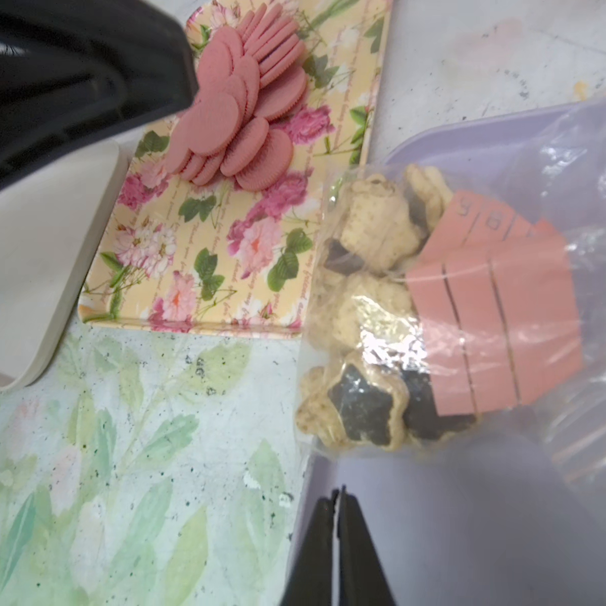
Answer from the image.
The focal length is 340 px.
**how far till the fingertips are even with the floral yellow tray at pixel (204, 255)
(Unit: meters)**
0.152 meters

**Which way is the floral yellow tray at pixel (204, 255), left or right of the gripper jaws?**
Left

